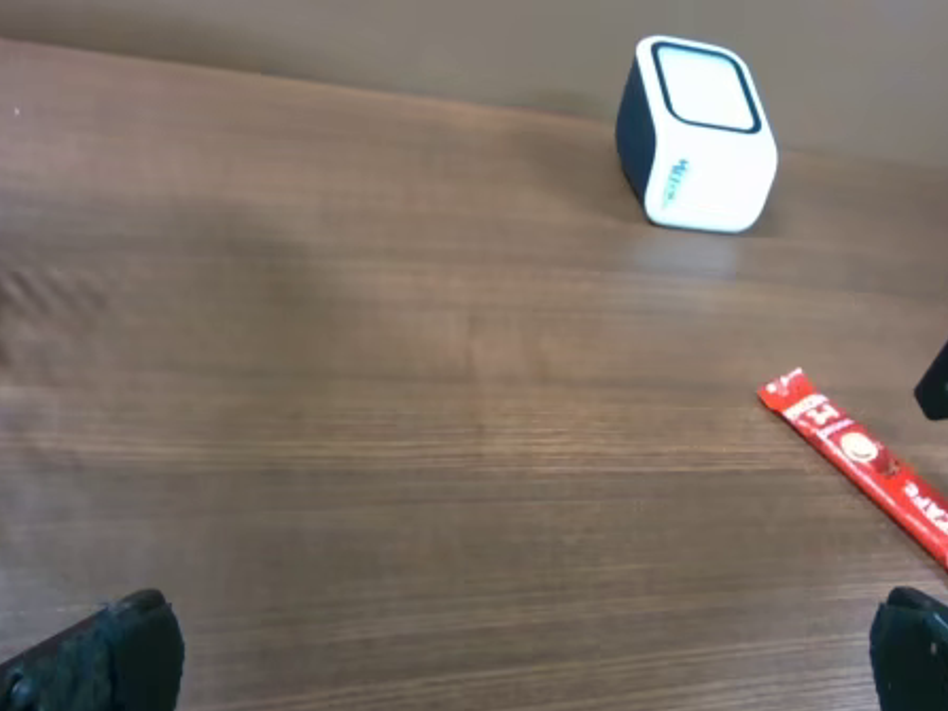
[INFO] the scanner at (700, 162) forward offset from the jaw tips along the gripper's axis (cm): 38.7
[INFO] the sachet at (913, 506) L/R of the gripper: right
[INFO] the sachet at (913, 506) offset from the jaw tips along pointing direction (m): 0.181
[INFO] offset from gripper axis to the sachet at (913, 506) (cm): right 17.0 / down 11.2
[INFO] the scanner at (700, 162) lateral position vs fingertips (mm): right 107
